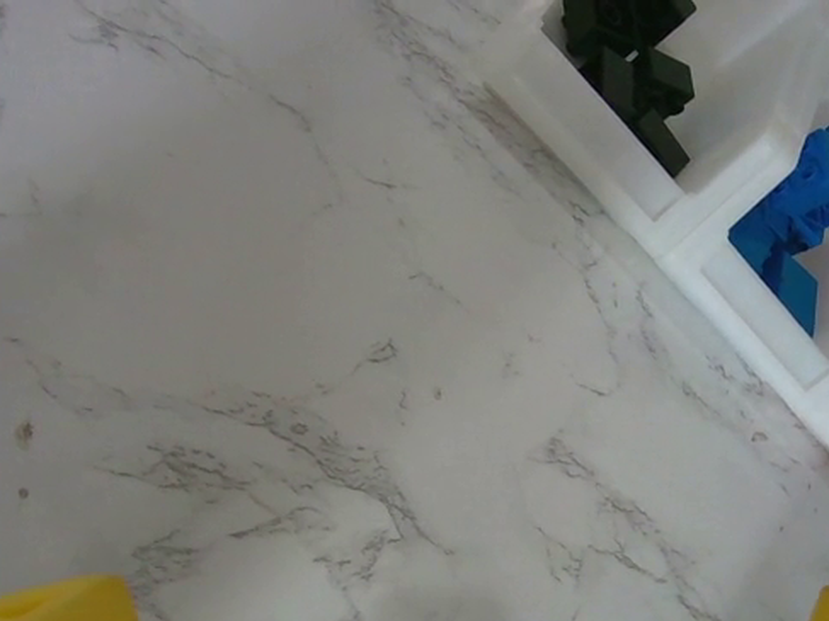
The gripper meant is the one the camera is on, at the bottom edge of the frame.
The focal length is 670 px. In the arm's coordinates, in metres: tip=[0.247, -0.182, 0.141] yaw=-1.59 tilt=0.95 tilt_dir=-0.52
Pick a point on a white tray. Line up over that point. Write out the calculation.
White tray: pixel (703, 223)
Where the gripper would land: (226, 600)
Error right in the image ~ 0.177 m
Error up in the image ~ 0.164 m
Image right, in the arm's axes = (cos(yaw), sin(yaw)) = (cos(-1.59), sin(-1.59)) = (-0.019, -1.000)
Image up, in the arm's axes = (-sin(yaw), cos(yaw)) = (1.000, -0.019)
Move = error right * image right + error up * image up = 0.177 * (-0.019, -1.000) + 0.164 * (1.000, -0.019) = (0.161, -0.180) m
Goal = tip + move = (0.247, -0.182) + (0.161, -0.180) = (0.408, -0.362) m
Length of the move = sqrt(0.161**2 + (-0.180)**2) = 0.241 m
Lined up before moving (within 0.02 m)? 0.241 >= 0.02, so no
